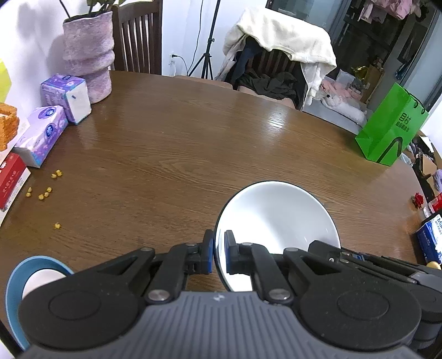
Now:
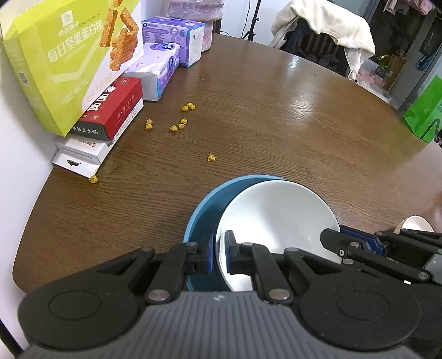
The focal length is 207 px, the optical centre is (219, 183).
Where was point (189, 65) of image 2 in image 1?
[77, 122]
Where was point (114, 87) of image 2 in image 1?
[5, 164]
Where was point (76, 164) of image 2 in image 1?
out of view
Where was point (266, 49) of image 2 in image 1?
[175, 83]
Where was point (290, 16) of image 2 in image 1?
[237, 35]
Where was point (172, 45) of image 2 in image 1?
[54, 109]
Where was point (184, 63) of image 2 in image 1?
[71, 121]
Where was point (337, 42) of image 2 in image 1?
[292, 58]
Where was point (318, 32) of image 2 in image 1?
[270, 49]
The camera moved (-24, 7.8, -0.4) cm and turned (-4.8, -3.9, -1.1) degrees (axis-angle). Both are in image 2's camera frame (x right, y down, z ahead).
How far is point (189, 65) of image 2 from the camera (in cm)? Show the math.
Match in image 1: (77, 122)
Lens distortion: too large to triangulate
Depth ≈ 39.8 cm
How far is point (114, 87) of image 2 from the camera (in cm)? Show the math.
Match in image 1: (5, 164)
Lens distortion: too large to triangulate
Depth ≈ 25.6 cm
